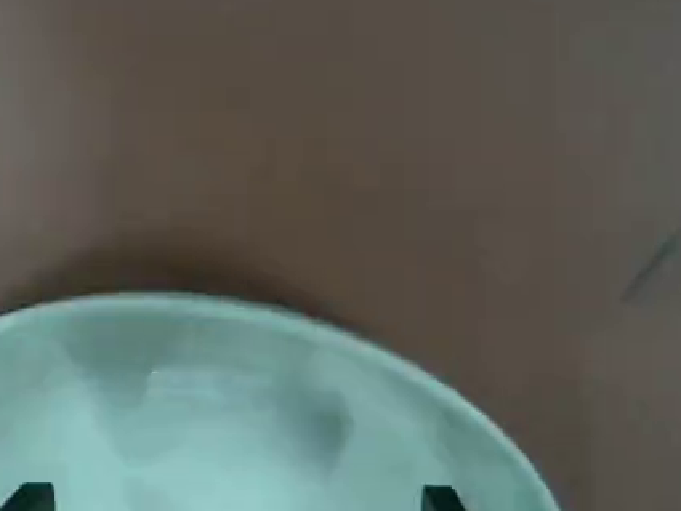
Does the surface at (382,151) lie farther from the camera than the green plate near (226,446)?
No
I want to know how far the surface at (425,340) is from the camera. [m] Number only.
0.160
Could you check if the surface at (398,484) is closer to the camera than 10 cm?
No
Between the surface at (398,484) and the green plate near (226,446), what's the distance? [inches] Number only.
1.9
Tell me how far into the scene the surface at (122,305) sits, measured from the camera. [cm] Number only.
13.2
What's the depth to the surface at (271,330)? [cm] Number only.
14.7
